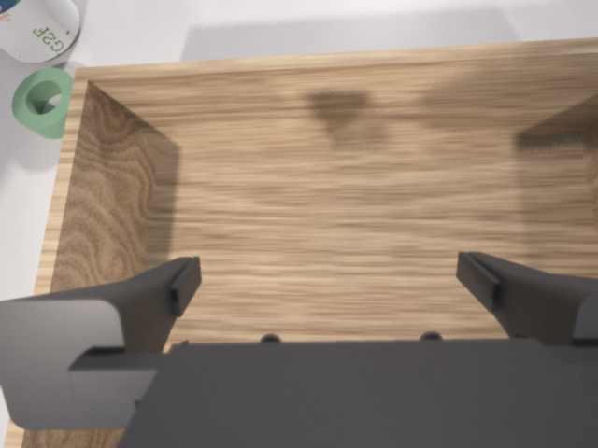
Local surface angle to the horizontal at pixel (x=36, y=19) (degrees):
90°
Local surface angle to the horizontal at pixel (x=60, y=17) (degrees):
90°
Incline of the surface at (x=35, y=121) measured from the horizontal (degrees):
0°
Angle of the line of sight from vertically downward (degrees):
16°
